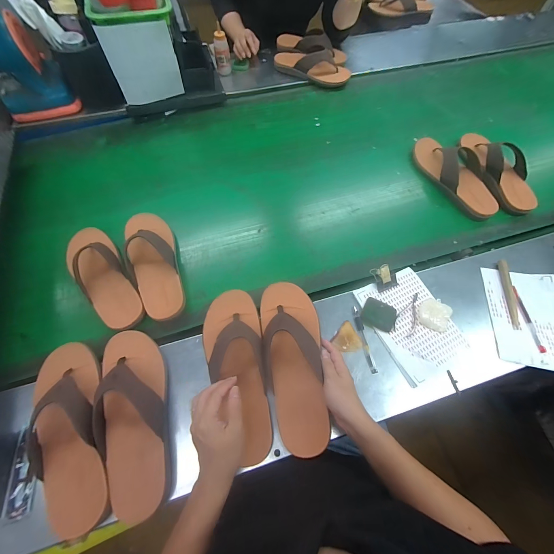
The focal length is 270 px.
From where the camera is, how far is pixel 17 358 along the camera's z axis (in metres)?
0.52

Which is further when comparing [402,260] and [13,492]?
[402,260]

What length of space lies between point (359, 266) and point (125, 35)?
2.697 feet

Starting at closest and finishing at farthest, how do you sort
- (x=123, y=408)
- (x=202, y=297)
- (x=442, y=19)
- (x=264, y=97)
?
1. (x=123, y=408)
2. (x=202, y=297)
3. (x=264, y=97)
4. (x=442, y=19)

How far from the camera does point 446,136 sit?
0.87 meters

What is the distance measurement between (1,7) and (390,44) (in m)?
1.35

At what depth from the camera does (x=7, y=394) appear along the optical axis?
47.7 cm

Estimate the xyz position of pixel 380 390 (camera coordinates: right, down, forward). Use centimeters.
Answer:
(19.3, 21.3, 50.3)

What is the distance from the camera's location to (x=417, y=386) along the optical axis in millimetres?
496

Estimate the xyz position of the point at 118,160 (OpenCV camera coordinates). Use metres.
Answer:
(-0.468, -0.345, 0.796)

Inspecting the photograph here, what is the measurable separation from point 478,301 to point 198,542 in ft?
2.11

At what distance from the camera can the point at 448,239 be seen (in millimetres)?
676

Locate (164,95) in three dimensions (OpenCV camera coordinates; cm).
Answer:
(-34.0, -54.9, 81.5)

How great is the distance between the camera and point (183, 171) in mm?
781

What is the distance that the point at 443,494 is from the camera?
34.4 centimetres

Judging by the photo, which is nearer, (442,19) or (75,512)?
(75,512)

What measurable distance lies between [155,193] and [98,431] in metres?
0.59

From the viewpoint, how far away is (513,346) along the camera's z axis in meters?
0.54

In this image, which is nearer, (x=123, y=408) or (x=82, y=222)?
(x=123, y=408)

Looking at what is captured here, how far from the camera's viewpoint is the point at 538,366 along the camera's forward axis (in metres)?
0.52

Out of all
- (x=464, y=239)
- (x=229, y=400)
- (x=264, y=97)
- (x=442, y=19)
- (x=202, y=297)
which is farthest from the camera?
(x=442, y=19)

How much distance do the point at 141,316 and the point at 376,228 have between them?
0.59 m

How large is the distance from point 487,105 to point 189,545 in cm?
135.5
